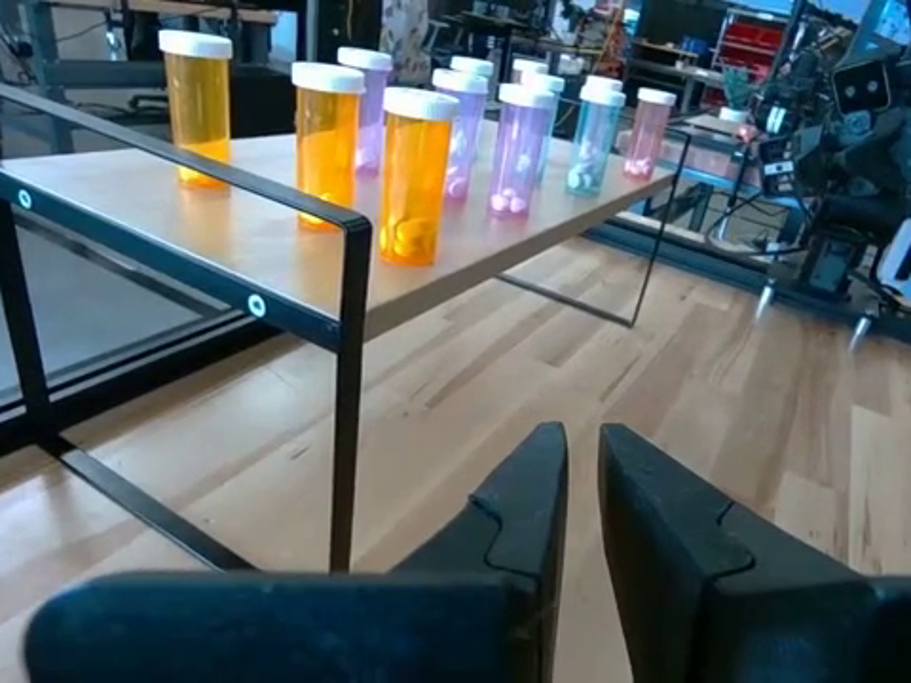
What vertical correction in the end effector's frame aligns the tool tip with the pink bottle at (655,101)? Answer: It's 71 millimeters up in the gripper's frame.
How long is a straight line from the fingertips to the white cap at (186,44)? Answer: The white cap at (186,44) is 240 millimeters away.
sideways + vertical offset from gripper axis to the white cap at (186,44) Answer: It's 148 millimeters left and 86 millimeters up.
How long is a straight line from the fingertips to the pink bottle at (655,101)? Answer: The pink bottle at (655,101) is 390 millimeters away.
